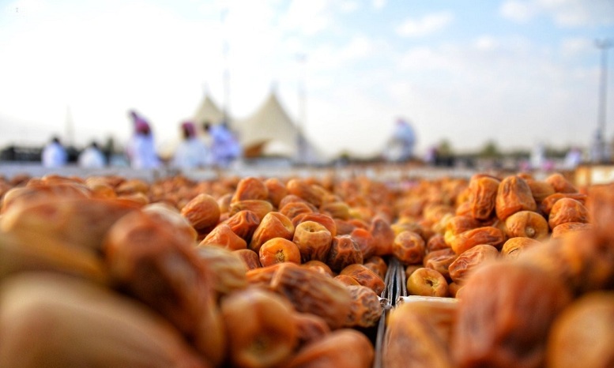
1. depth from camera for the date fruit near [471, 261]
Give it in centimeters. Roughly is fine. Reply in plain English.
In camera coordinates, the date fruit near [471, 261] has a depth of 30 centimetres.
